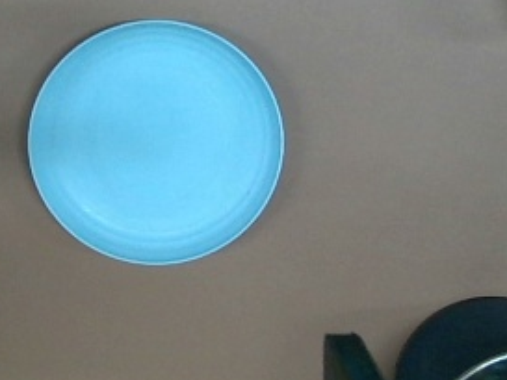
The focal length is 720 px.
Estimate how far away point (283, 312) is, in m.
0.609
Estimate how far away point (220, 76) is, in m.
0.570
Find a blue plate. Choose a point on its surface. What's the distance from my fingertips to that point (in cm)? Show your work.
Where the fingertips would meet: at (115, 345), depth ≈ 16.4 cm
Blue plate: at (155, 123), depth ≈ 57.6 cm
Forward = object depth - fingertip depth = 57.6 - 16.4 = 41.2 cm
Right of the fingertips ≈ 0.5 cm
Down from the fingertips ≈ -2.9 cm
Straight-line distance = √(forward² + right² + down²) = √(41.2² + 0.5² + (-2.9)²) = 41.3 cm
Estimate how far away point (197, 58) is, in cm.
56.6
